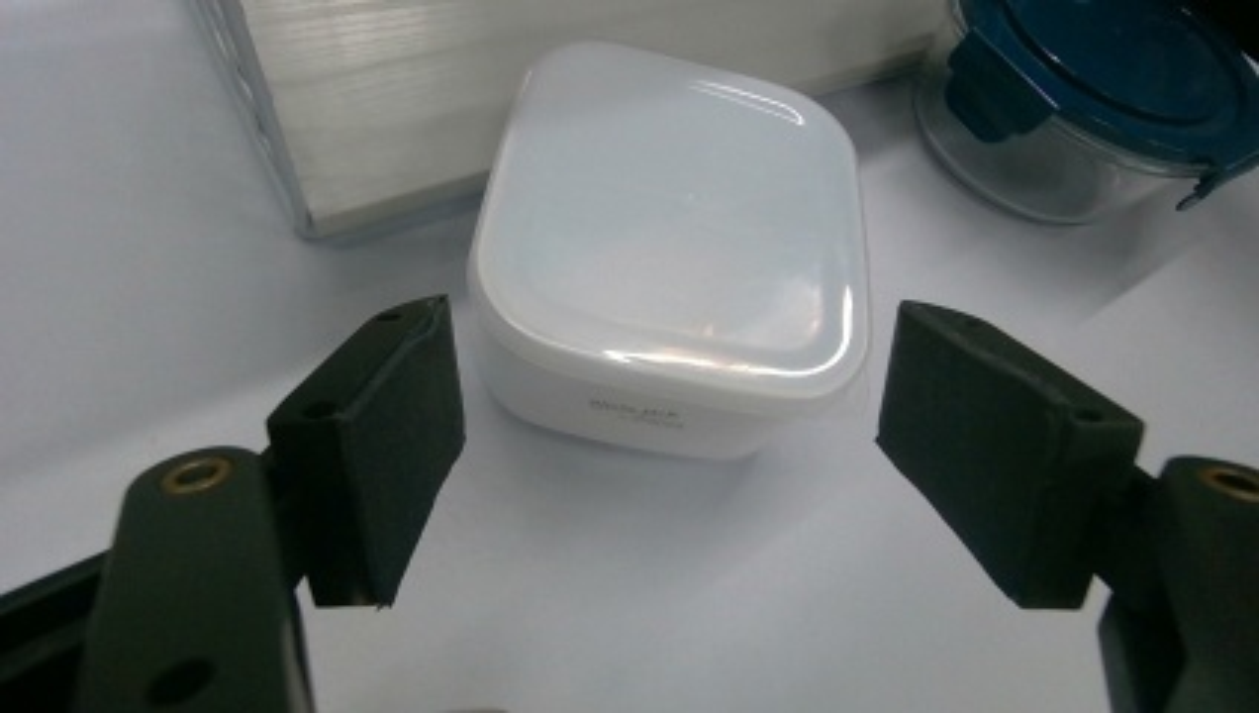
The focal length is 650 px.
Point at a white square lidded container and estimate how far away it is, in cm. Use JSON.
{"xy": [669, 254], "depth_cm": 17.8}
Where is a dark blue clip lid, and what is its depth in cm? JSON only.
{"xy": [1100, 75], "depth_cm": 26.3}
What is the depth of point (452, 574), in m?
0.18
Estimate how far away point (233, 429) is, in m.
0.19
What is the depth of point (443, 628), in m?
0.18
